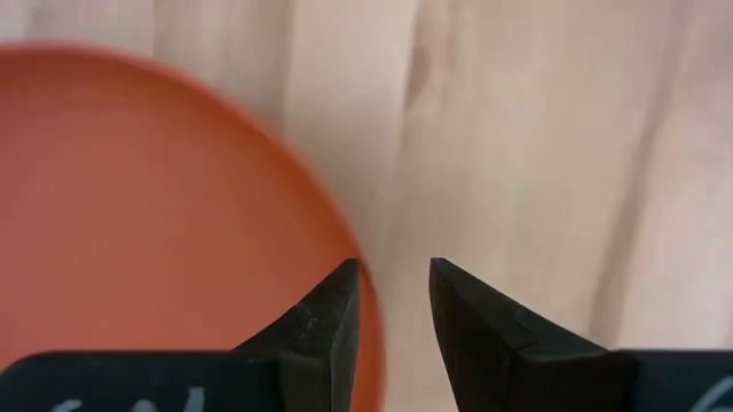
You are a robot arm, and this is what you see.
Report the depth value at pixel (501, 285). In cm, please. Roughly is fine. 15 cm
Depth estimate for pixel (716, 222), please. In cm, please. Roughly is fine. 14 cm
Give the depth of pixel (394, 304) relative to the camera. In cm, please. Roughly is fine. 15 cm
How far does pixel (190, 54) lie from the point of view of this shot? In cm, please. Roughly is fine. 13 cm
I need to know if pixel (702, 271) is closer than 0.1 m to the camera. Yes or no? no
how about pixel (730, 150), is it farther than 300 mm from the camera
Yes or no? no
